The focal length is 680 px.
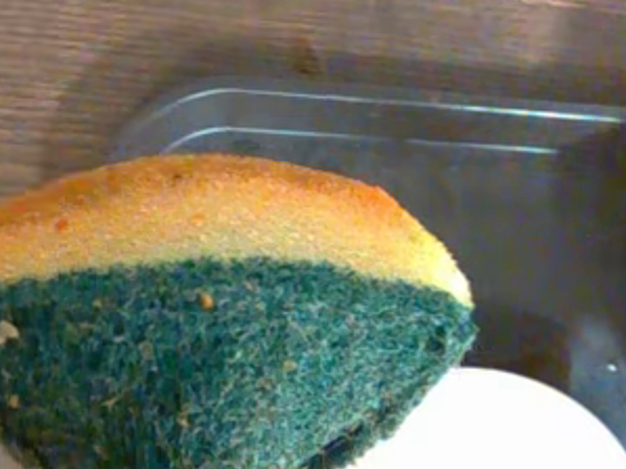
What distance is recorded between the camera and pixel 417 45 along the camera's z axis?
25.3 centimetres

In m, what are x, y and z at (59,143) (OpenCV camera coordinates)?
(-0.081, -0.030, 0.211)

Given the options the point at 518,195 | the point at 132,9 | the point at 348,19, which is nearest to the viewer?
the point at 132,9

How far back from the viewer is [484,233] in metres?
0.267

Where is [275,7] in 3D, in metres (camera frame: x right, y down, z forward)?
(-0.014, -0.075, 0.234)

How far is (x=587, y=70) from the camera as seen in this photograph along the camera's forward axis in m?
0.278

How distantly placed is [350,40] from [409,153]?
44 millimetres

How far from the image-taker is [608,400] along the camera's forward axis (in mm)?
291

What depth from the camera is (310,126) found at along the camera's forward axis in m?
0.240

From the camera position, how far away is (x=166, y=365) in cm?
6.4

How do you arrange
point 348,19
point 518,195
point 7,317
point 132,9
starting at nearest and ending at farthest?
1. point 7,317
2. point 132,9
3. point 348,19
4. point 518,195

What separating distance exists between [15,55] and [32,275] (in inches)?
6.56

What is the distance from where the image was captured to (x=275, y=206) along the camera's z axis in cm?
7.5

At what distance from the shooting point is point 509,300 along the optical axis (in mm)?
272

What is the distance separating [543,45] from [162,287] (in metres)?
0.239

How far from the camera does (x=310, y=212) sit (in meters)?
0.076

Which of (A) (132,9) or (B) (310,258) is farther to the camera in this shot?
(A) (132,9)

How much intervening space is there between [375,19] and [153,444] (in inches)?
8.18

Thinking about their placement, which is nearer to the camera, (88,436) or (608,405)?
(88,436)

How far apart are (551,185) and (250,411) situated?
232 mm

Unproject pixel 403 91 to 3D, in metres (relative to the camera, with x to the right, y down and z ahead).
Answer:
(0.030, -0.049, 0.249)
